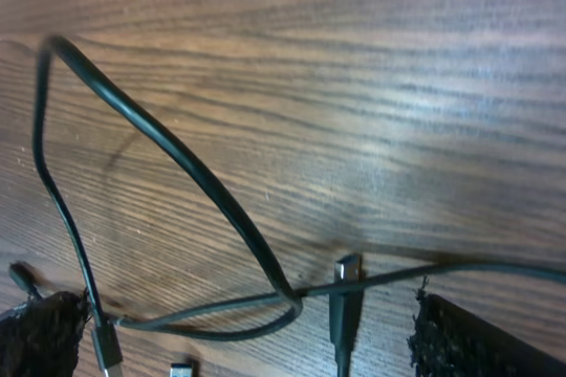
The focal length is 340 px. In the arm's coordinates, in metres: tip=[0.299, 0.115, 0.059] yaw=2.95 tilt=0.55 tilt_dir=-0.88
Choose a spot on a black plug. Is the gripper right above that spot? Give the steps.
Black plug: at (346, 302)
Where the gripper would land: (319, 251)
Error right in the image: about 0.015 m
Error up in the image: about -0.018 m
Image right, in the arm's axes = (cos(yaw), sin(yaw)) = (cos(2.95), sin(2.95)) = (-0.982, 0.190)
Image up, in the arm's axes = (-sin(yaw), cos(yaw)) = (-0.190, -0.982)
Move = error right * image right + error up * image up = 0.015 * (-0.982, 0.190) + (-0.018) * (-0.190, -0.982) = (-0.011, 0.021) m
Goal = tip + move = (0.299, 0.115) + (-0.011, 0.021) = (0.288, 0.136) m
Length of the move = sqrt((-0.011)^2 + 0.021^2) = 0.024 m
Lined up (within 0.02 m)? 0.024 >= 0.02, so no
